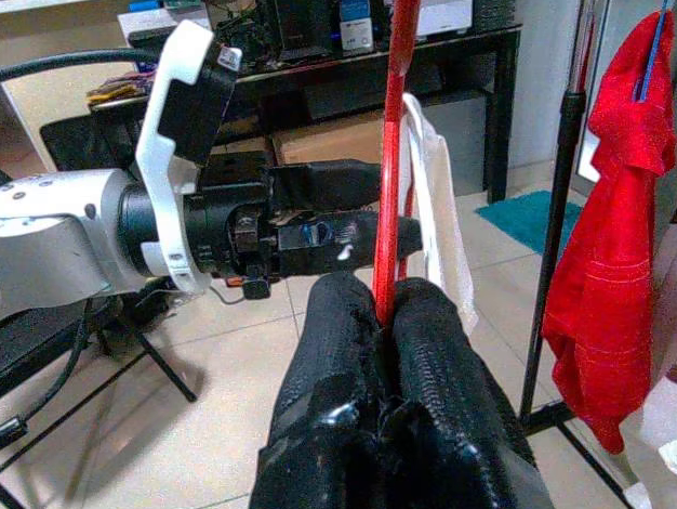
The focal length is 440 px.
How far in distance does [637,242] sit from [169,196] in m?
0.444

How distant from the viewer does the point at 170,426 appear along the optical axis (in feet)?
3.392

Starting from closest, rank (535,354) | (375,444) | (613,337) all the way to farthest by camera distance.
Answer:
1. (375,444)
2. (613,337)
3. (535,354)

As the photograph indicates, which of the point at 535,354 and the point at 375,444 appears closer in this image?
the point at 375,444

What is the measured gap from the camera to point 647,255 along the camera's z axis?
17.22 inches

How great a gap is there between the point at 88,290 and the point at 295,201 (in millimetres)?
105

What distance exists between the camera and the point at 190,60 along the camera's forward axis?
0.149m

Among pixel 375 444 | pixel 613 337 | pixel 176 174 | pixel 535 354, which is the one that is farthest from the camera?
pixel 535 354

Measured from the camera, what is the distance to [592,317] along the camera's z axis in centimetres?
49.7

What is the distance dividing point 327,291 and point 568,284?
22.27 inches

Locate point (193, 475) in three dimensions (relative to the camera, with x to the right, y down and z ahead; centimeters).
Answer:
(-31.2, 47.3, 94.4)

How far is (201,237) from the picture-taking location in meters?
0.195

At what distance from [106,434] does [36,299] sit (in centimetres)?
102.1

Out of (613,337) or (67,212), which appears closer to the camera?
(67,212)

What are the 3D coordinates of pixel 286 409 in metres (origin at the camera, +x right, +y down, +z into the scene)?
(-0.008, 0.022, 0.064)

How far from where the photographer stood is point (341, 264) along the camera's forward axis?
0.190m

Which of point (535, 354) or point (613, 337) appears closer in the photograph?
point (613, 337)

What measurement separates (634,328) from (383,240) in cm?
50.3

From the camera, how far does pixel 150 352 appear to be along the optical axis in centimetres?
106.4

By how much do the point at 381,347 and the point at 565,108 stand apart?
25.69 inches

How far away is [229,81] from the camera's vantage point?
0.524 feet

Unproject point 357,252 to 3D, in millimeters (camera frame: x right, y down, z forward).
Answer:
(8, -1, 186)

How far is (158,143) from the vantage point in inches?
6.48
